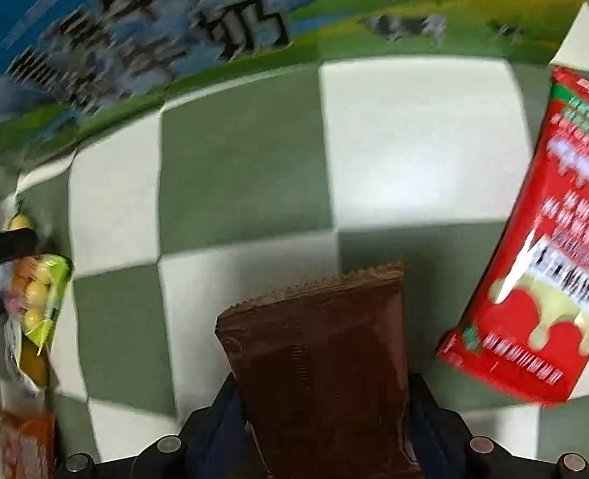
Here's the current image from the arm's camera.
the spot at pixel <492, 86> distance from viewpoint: 10.9 cm.
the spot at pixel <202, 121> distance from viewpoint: 14.3 cm.
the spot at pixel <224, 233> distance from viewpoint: 13.0 cm.
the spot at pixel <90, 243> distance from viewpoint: 15.4 cm.
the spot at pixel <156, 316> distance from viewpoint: 13.7 cm.
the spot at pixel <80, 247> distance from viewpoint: 15.7 cm.
